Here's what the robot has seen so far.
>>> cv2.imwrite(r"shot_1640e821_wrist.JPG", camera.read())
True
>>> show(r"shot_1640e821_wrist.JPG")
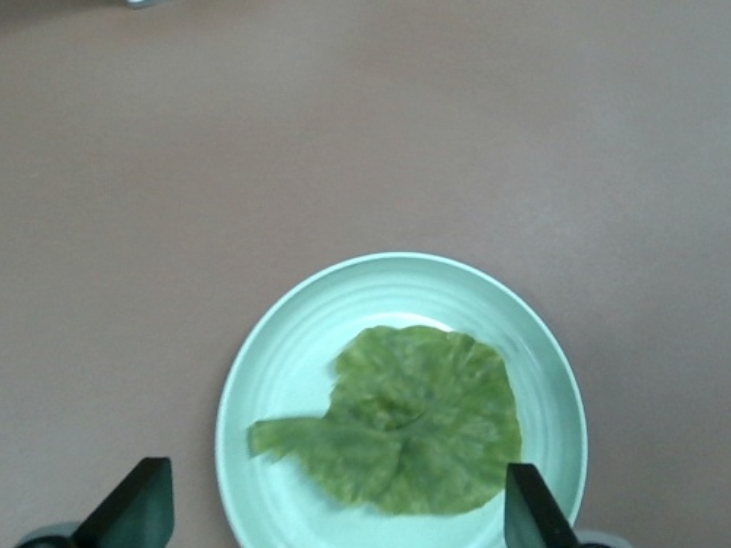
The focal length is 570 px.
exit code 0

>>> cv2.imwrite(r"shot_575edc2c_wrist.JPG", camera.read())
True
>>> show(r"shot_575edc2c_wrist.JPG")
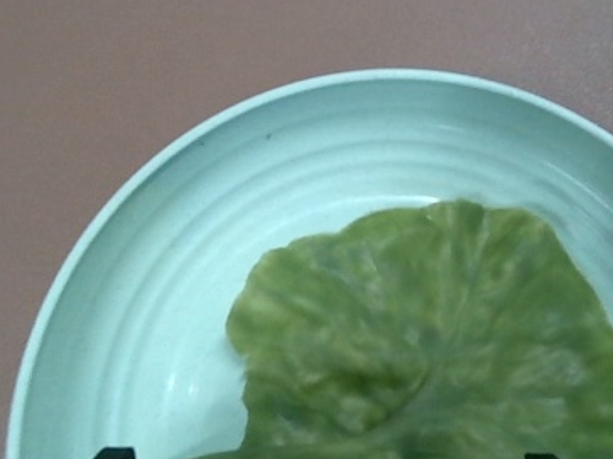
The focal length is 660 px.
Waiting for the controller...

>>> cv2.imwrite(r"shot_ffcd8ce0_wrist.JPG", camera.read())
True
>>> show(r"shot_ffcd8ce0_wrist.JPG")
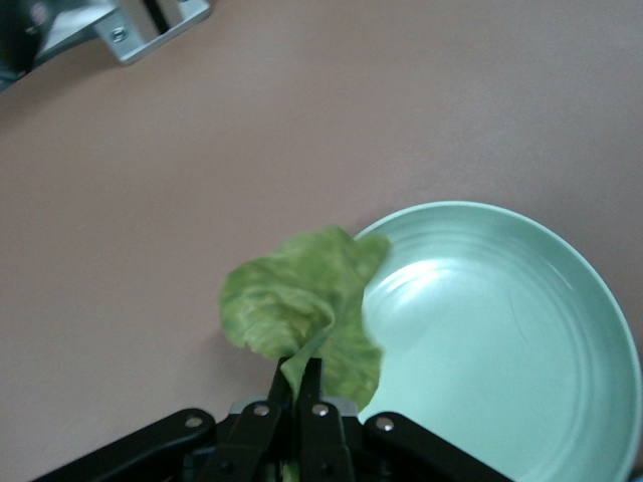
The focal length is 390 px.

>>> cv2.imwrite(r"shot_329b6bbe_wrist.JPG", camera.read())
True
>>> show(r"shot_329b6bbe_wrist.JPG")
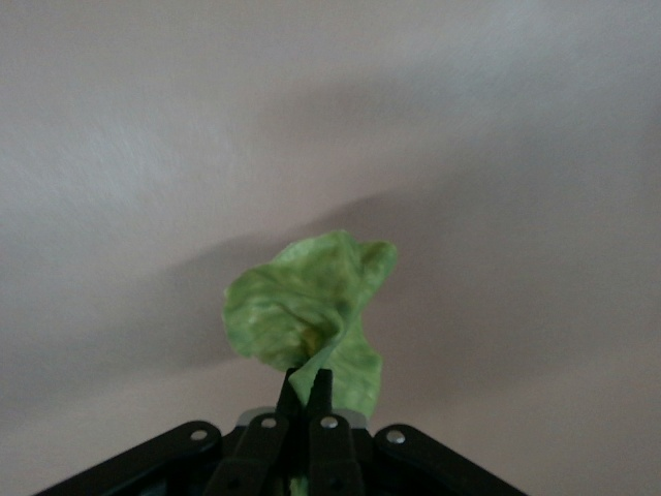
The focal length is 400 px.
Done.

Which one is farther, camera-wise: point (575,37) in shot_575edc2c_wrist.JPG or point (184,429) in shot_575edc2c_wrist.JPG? That's point (575,37) in shot_575edc2c_wrist.JPG.
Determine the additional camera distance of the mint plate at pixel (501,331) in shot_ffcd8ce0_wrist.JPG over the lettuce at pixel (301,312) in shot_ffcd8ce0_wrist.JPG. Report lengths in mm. Around 77mm, I think.
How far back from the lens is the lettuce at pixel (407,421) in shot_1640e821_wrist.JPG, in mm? The depth is 313mm.
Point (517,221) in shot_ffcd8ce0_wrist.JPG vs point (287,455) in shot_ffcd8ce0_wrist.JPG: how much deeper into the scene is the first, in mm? I'd say 117mm.
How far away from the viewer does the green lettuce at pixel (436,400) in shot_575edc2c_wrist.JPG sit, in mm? Roughly 177mm.
